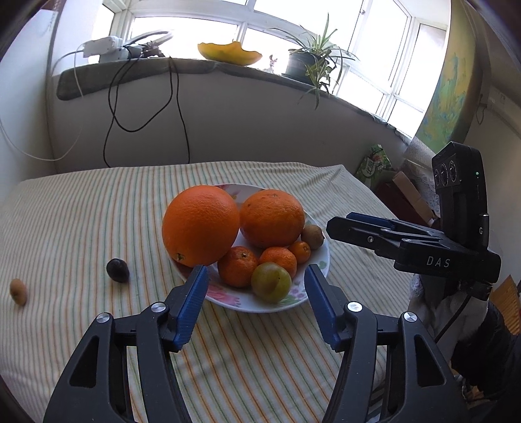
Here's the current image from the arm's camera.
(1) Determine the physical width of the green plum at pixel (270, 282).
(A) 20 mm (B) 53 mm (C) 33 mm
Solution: (C) 33 mm
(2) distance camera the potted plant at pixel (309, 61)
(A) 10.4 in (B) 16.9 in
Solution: (B) 16.9 in
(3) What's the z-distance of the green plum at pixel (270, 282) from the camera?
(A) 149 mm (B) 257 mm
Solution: (A) 149 mm
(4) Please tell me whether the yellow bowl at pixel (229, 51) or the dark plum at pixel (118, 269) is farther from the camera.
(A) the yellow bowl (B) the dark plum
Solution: (A) the yellow bowl
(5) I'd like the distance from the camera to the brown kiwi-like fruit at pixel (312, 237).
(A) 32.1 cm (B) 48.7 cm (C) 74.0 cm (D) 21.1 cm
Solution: (D) 21.1 cm
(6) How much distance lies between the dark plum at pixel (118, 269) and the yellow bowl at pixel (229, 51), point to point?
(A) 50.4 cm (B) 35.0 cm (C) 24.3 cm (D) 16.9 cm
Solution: (A) 50.4 cm
